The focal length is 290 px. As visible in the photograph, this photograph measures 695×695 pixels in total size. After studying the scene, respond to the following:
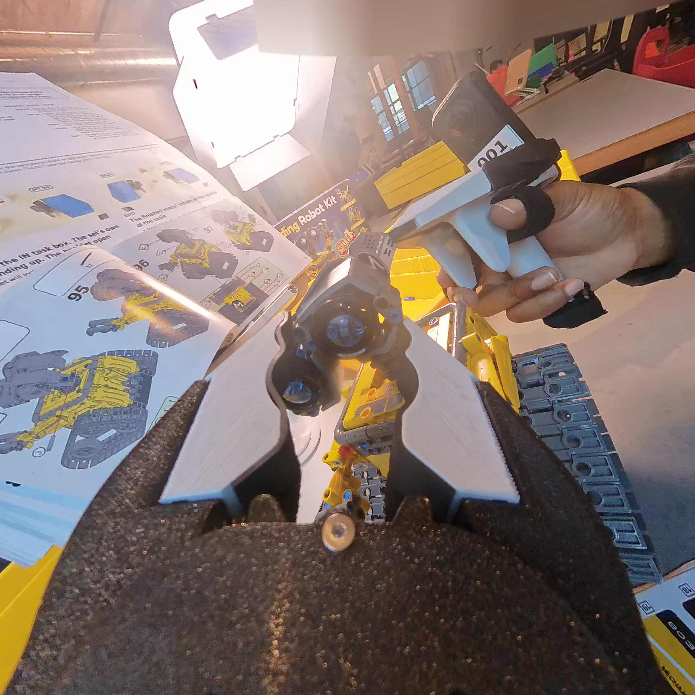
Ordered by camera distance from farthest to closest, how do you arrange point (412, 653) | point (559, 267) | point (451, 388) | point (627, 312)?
point (627, 312) > point (559, 267) > point (451, 388) > point (412, 653)

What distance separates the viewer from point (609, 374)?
24.8 cm

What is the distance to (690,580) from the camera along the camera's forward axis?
0.145 metres

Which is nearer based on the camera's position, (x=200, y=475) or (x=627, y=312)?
(x=200, y=475)

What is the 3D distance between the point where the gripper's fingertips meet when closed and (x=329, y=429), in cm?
24.0

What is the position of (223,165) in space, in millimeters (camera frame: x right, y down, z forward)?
(-262, -385, 618)

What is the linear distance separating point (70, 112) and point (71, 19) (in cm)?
425.3

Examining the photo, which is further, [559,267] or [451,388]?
[559,267]

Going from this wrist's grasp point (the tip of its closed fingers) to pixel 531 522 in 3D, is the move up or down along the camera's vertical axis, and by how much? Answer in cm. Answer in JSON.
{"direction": "down", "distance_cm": 4.9}

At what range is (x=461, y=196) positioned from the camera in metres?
0.160

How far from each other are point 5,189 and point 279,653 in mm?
373

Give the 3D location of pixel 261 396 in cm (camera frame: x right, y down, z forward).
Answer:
(-2.5, 1.5, 8.7)

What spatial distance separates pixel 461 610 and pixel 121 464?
7.4cm

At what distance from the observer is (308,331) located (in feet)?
0.401

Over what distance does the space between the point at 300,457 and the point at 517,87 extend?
3.419 metres

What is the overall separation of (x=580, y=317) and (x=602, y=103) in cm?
90.5

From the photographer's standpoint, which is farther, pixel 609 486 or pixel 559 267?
pixel 559 267

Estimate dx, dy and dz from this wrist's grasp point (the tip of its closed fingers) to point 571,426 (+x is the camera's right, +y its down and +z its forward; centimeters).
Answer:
(12.0, 5.7, 0.4)

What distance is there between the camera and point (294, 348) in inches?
4.81

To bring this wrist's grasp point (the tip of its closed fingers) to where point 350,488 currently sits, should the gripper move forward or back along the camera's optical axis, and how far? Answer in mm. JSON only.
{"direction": "forward", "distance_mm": 29}

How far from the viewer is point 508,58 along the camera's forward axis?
143.25 inches

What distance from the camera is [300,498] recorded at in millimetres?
301

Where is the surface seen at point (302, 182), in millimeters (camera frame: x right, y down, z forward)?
(-100, -370, 655)

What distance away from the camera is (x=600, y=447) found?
14.7 centimetres

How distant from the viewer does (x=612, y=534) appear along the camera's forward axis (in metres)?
0.148

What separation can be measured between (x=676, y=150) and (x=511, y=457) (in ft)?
2.457

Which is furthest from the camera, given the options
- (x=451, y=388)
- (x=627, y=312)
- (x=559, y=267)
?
(x=627, y=312)
